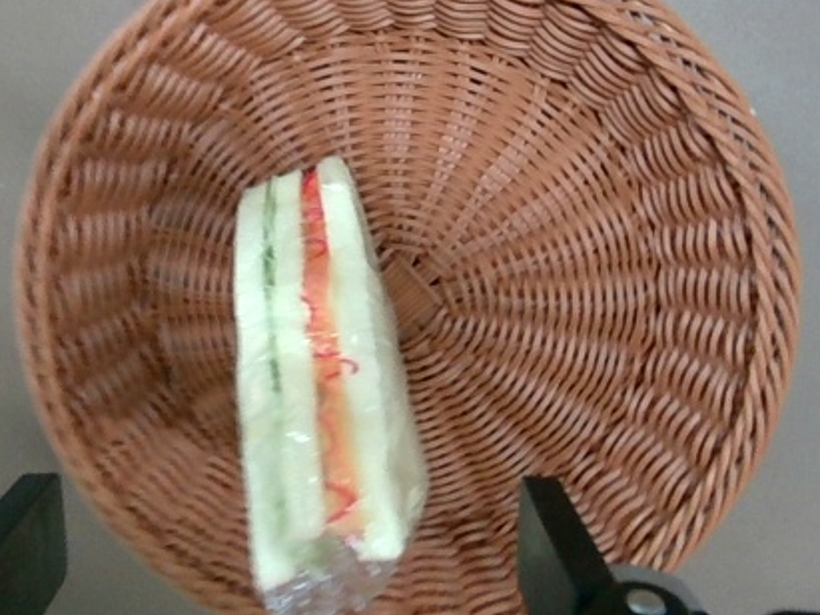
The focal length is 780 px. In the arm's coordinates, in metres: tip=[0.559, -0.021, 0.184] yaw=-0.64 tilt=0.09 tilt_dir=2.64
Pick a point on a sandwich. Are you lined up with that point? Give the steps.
Sandwich: pixel (310, 370)
Where the gripper would land: (342, 343)
Gap right in the picture: about -0.010 m
Gap up in the picture: about -0.008 m
Picture right, in the arm's axes = (cos(yaw), sin(yaw)) = (cos(-0.64), sin(-0.64)) = (0.802, -0.597)
Picture up, in the arm's axes = (-sin(yaw), cos(yaw)) = (0.597, 0.802)
Move = gap right * picture right + gap up * picture up = -0.010 * (0.802, -0.597) + (-0.008) * (0.597, 0.802) = (-0.013, 0.000) m
Target = tip + move = (0.559, -0.021) + (-0.013, 0.000) = (0.546, -0.021) m
Distance to move = sqrt((-0.013)^2 + 0.000^2) = 0.013 m
Lined up (within 0.02 m)? 0.013 < 0.02, so yes
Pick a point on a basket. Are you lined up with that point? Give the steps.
Basket: pixel (589, 150)
Where the gripper would land: (342, 343)
Gap right in the picture: about 0.094 m
Gap up in the picture: about 0.059 m
Picture right, in the arm's axes = (cos(yaw), sin(yaw)) = (cos(-0.64), sin(-0.64)) = (0.802, -0.597)
Picture up, in the arm's axes = (-sin(yaw), cos(yaw)) = (0.597, 0.802)
Move = gap right * picture right + gap up * picture up = 0.094 * (0.802, -0.597) + 0.059 * (0.597, 0.802) = (0.111, -0.009) m
Target = tip + move = (0.559, -0.021) + (0.111, -0.009) = (0.670, -0.030) m
Distance to move = sqrt(0.111^2 + (-0.009)^2) = 0.111 m
Lined up (within 0.02 m)? 0.111 >= 0.02, so no
